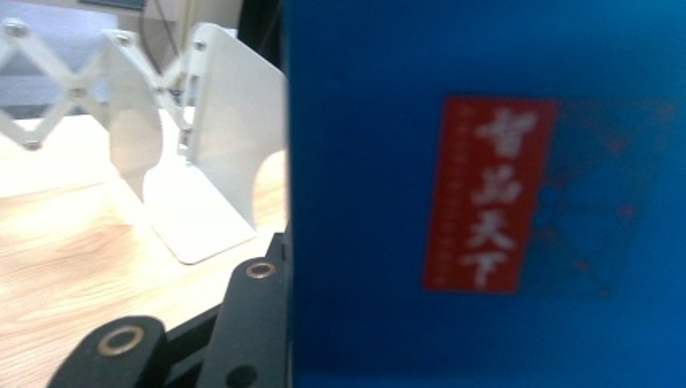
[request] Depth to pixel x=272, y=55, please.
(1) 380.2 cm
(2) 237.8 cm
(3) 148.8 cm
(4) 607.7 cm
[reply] (3) 148.8 cm
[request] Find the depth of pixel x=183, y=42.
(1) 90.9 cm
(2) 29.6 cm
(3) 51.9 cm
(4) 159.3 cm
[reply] (4) 159.3 cm
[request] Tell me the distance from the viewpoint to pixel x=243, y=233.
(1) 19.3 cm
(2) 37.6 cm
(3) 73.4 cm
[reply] (2) 37.6 cm
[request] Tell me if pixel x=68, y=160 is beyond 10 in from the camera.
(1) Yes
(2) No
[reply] (1) Yes
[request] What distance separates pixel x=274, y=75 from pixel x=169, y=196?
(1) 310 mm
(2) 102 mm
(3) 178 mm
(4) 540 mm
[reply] (3) 178 mm
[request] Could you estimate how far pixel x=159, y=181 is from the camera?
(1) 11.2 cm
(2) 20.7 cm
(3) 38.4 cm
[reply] (3) 38.4 cm
